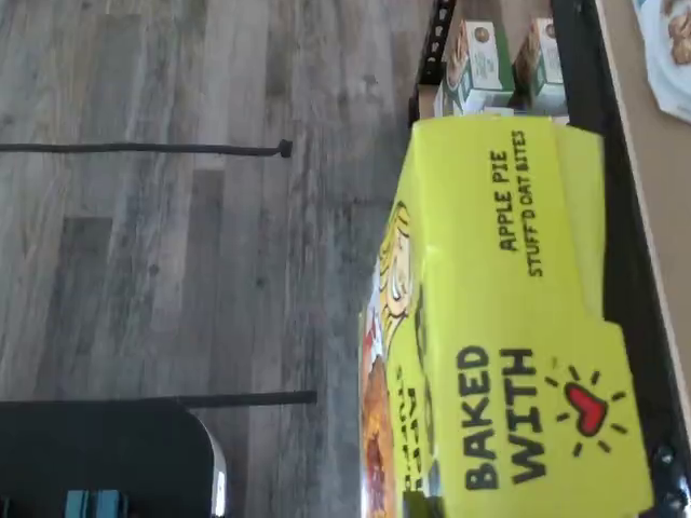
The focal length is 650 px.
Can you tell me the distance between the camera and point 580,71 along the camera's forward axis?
1.381ft

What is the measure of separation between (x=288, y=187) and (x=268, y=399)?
15.15 inches

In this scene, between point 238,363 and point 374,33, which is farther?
point 374,33

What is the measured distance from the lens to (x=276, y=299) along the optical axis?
1.075 metres

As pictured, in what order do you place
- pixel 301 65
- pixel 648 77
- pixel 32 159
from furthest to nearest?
1. pixel 301 65
2. pixel 32 159
3. pixel 648 77

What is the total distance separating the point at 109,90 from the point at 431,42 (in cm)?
61.1

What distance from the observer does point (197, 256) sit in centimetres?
110.2

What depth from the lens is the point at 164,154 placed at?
118.5 centimetres

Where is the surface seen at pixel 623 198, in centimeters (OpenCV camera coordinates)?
(14.8, -4.0, 36.0)

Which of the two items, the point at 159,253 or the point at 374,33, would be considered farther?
the point at 374,33

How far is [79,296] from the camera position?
1063mm

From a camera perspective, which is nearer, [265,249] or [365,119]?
[265,249]

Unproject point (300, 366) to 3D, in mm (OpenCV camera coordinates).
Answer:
(-86, 151, 1029)

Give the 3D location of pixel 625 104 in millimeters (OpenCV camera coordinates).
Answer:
(151, -93, 366)

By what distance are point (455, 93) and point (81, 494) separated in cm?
75.5

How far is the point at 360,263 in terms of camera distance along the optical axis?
1.110 meters

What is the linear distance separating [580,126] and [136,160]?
0.935 meters

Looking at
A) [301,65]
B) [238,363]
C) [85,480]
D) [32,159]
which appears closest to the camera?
[85,480]

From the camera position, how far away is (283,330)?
1053mm

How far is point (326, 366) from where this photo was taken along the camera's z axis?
1.032 m

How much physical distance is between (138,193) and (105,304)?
0.695ft

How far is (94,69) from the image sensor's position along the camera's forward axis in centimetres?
125.8

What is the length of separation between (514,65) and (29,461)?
813mm
